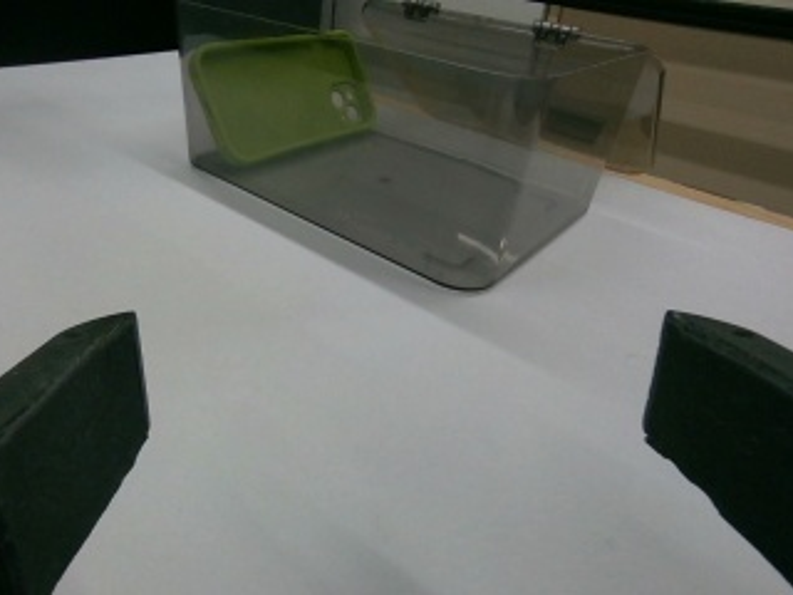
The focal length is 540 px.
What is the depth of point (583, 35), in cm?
32.9
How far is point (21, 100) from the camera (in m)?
0.439
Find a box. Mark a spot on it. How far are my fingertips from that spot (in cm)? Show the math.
Where the fingertips would meet: pixel (391, 328), depth ≈ 11.2 cm
Box: pixel (420, 122), depth ≈ 22.7 cm
Forward = object depth − fingertip depth = 22.7 − 11.2 = 11.5 cm
Right of the fingertips ≈ 2.1 cm
Down from the fingertips ≈ -8.0 cm
Total distance = √(forward² + right² + down²) = √(11.5² + 2.1² + (-8.0)²) = 14.2 cm
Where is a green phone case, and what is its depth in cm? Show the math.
Position in the image: (281, 85)
Edges: (266, 37), (299, 149)
Size in the image = √((299 − 266)² + (149 − 37)²) = 117 px
Real size ≈ 5.6 cm
Depth = focal length × real size ÷ size in the image = 540 × 5.6 ÷ 117 = 25.8 cm
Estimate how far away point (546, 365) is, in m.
0.218
